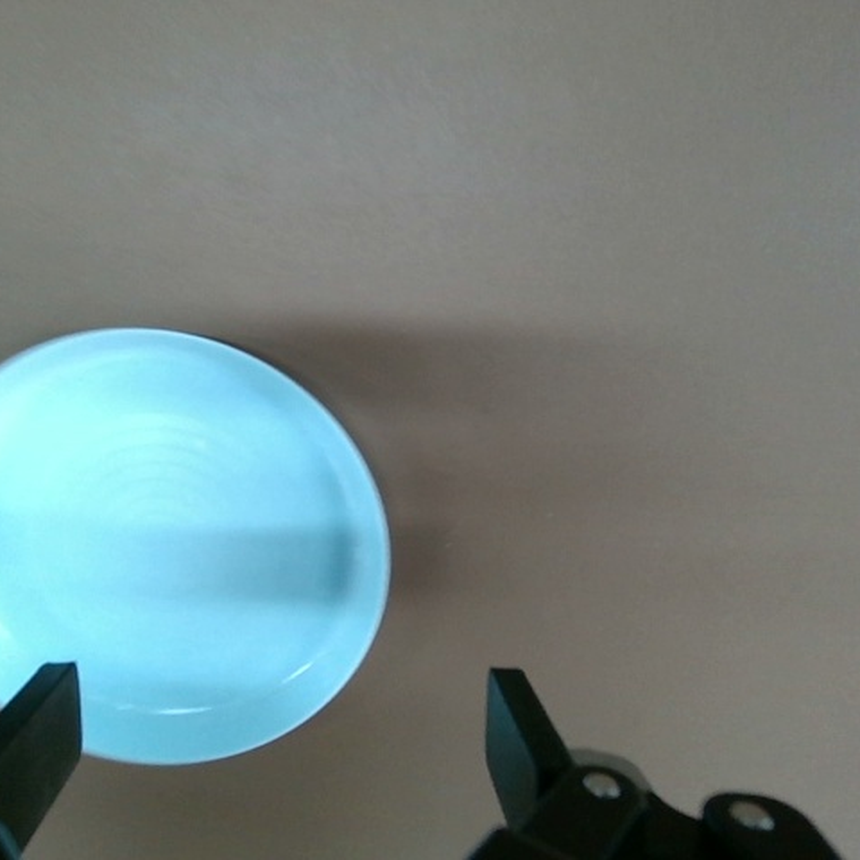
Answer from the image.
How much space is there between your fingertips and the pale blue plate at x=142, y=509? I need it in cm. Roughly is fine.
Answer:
Roughly 14 cm
